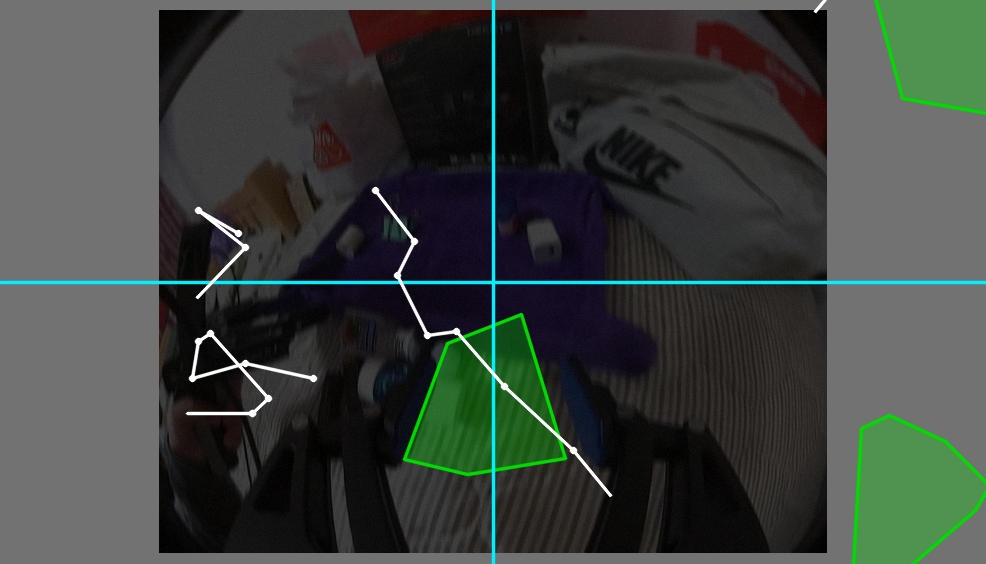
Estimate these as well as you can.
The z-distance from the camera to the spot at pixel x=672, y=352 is 17.4 cm.
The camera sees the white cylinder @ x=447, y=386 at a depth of 16.0 cm.
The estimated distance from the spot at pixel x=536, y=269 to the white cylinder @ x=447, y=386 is 13.1 cm.
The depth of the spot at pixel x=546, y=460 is 14.9 cm.
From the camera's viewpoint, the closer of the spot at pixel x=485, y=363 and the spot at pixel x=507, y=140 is the spot at pixel x=485, y=363.
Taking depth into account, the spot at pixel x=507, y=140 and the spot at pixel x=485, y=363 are 29.6 cm apart.
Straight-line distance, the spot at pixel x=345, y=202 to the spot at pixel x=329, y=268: 19.9 cm.
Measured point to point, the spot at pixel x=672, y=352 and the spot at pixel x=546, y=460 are 13.2 cm apart.
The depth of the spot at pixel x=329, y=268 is 27.3 cm.
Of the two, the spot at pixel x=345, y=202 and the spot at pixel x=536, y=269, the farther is the spot at pixel x=345, y=202.
